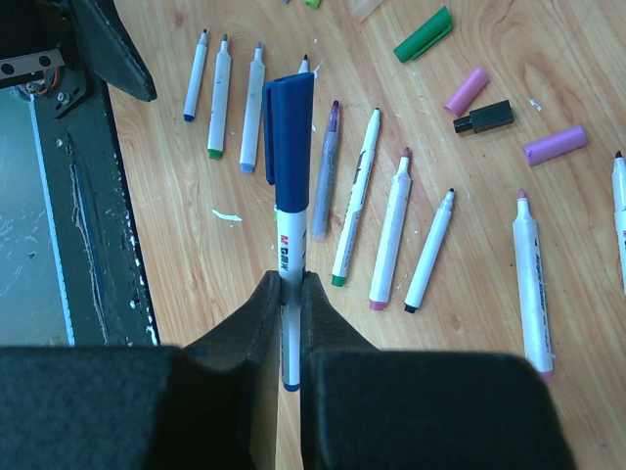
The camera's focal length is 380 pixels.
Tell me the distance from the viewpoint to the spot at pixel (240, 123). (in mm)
332 mm

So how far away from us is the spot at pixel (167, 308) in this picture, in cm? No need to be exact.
36 cm

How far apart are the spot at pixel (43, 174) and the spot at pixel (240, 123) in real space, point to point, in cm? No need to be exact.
29 cm

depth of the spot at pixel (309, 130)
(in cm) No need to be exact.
11 cm

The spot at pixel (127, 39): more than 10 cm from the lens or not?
yes

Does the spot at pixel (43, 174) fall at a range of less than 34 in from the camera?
yes

